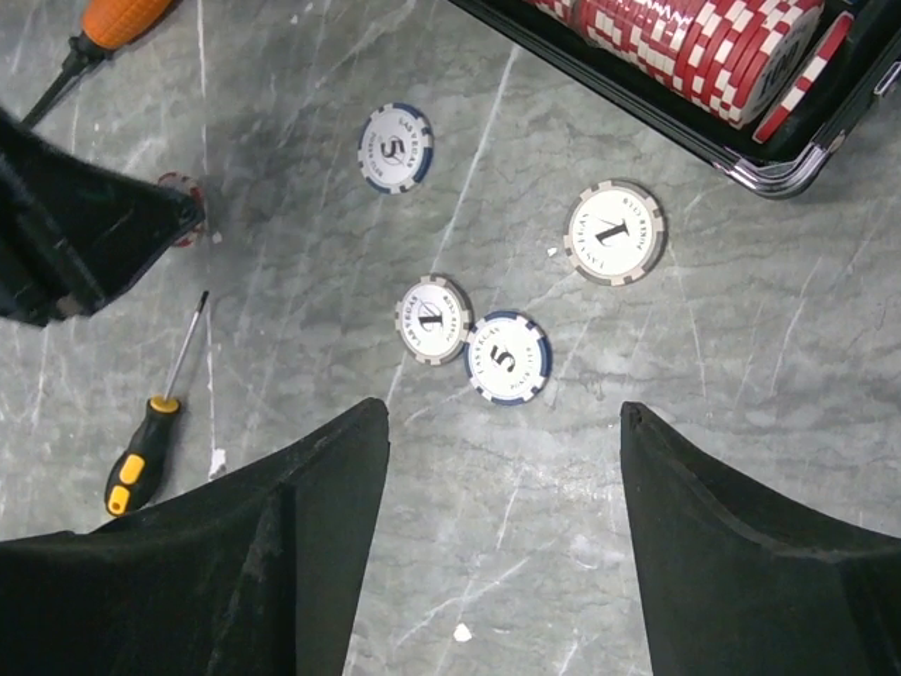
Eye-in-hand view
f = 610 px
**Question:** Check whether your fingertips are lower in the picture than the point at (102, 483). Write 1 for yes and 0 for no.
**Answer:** 0

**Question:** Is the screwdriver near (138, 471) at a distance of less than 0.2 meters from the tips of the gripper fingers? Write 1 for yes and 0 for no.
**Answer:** 0

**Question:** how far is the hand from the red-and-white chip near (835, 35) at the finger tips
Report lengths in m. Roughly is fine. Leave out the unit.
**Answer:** 0.13

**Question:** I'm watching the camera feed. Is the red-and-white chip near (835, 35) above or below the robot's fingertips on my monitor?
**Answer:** above

